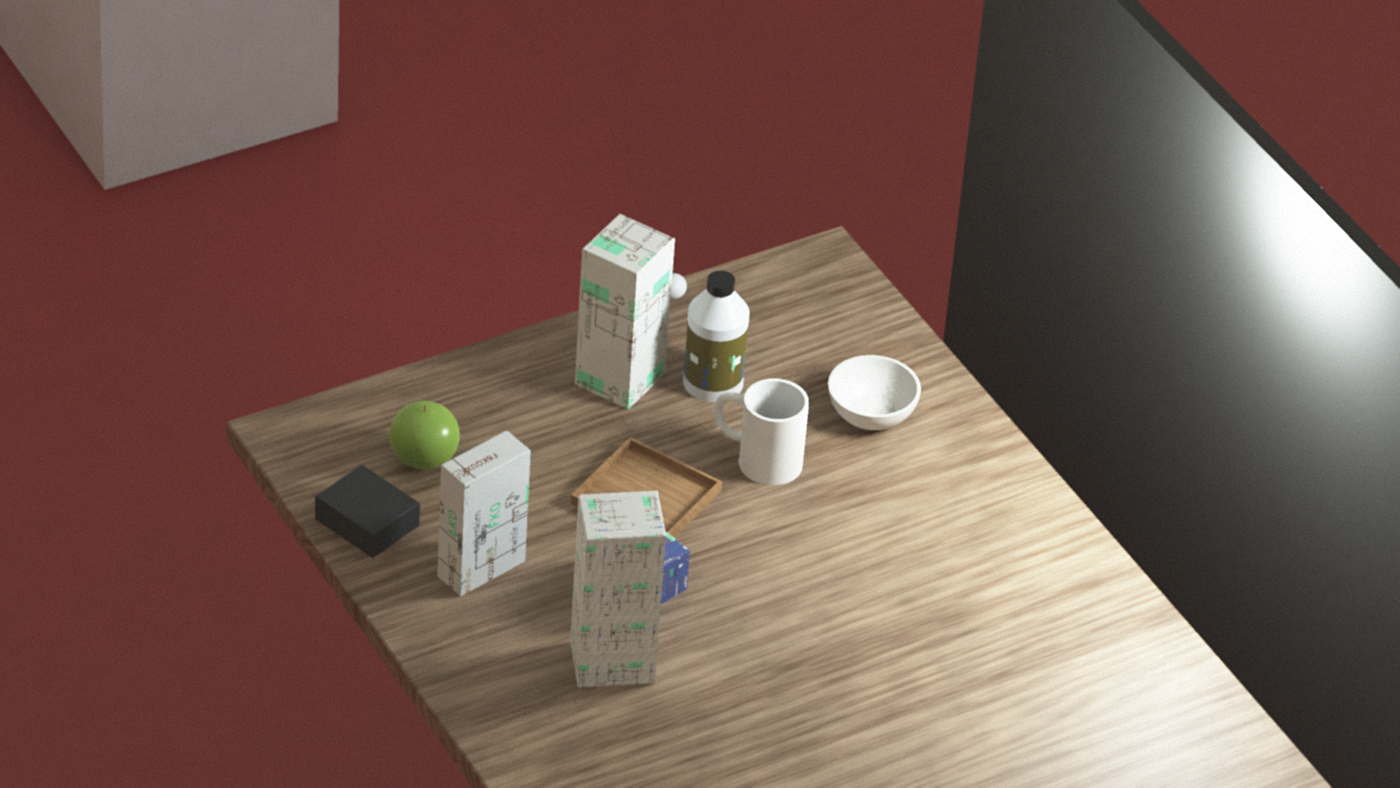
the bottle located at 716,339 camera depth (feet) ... 18
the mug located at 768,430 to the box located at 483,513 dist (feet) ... 1
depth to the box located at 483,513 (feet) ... 17
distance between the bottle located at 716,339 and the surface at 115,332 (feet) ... 5
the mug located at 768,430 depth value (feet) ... 18
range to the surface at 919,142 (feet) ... 24
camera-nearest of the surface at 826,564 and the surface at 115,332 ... surface at 826,564
